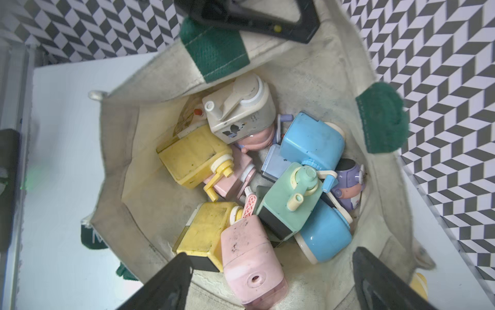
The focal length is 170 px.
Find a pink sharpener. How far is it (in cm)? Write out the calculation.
Pixel: (252, 262)
Edge pixels: (225, 278), (275, 254)
Size in the image = √((275 − 225)² + (278 − 254)²) = 55 px
True size ≈ 5.8 cm
Distance from the camera = focal length × true size / size in the image = 170 × 5.8 / 55 = 17.9 cm
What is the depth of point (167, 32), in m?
0.475
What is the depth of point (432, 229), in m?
0.377
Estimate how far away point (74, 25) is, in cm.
39.3
